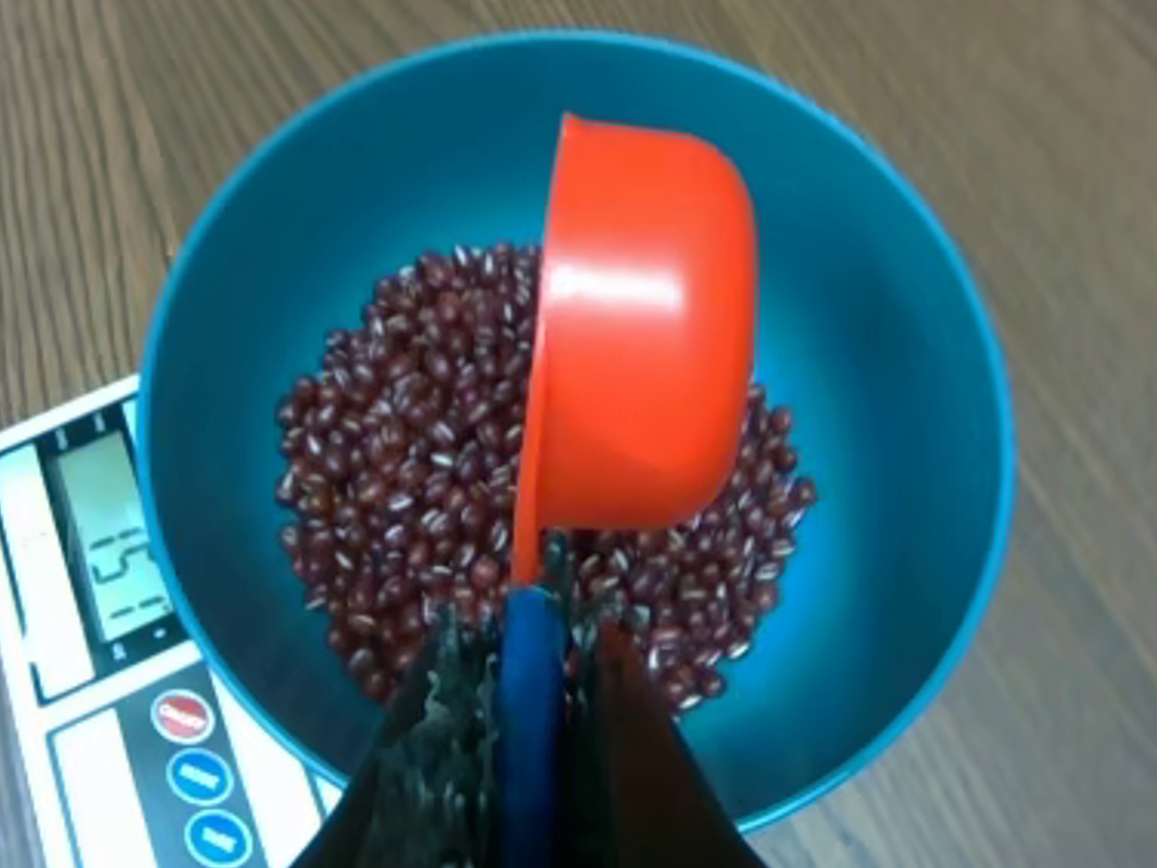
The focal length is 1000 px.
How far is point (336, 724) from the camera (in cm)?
17.8
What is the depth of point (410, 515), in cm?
21.9
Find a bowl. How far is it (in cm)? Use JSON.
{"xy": [401, 173], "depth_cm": 24.3}
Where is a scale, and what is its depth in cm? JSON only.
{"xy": [170, 789], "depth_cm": 22.9}
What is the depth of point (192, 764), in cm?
23.1
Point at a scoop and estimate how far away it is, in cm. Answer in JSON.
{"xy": [641, 364], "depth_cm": 12.9}
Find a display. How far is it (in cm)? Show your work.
Position in the image: (93, 469)
Opposite edges: (85, 444), (134, 625)
Size in the image = √((134 − 85)² + (625 − 444)²) = 188 px
Physical size ≈ 5.0 cm
Distance from the camera = focal length × physical size ÷ size in the image = 1000 × 5.0 ÷ 188 = 26.6 cm
